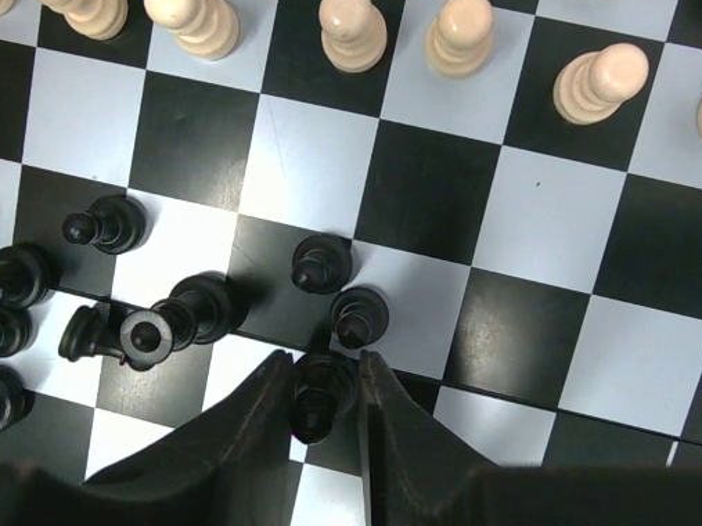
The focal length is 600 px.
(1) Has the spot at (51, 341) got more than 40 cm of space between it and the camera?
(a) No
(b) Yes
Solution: a
